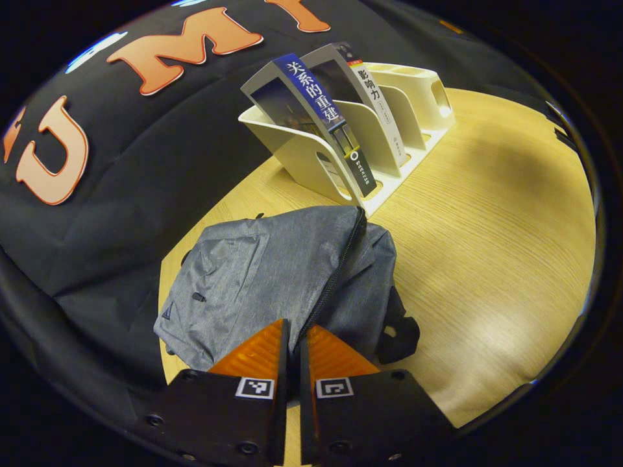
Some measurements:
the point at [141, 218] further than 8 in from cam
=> Yes.
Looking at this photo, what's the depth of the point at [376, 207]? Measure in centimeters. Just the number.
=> 27.0
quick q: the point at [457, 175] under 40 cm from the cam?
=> Yes.
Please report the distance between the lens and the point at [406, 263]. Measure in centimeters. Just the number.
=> 21.1
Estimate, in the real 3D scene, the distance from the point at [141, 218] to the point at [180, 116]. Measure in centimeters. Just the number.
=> 34.7
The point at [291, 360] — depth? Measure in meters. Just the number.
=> 0.089
